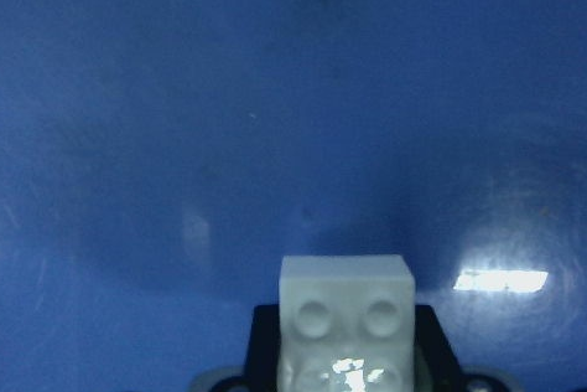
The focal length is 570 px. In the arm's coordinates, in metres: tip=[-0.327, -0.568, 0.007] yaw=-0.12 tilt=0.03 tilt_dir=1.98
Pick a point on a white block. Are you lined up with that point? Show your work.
White block: pixel (346, 307)
Spot straight below the gripper: (348, 335)
Gap right in the picture ≈ -0.002 m
Gap up in the picture ≈ 0.016 m
Picture right, in the arm's axes = (cos(yaw), sin(yaw)) = (cos(-0.12), sin(-0.12)) = (0.993, -0.120)
Picture up, in the arm's axes = (-sin(yaw), cos(yaw)) = (0.120, 0.993)
Move = gap right * picture right + gap up * picture up = -0.002 * (0.993, -0.120) + 0.016 * (0.120, 0.993) = (0.000, 0.016) m
New position = tip + move = (-0.327, -0.568) + (0.000, 0.016) = (-0.327, -0.552) m
Distance to move = sqrt(0.000^2 + 0.016^2) = 0.016 m
Lined up (within 0.02 m)? 0.016 < 0.02, so yes
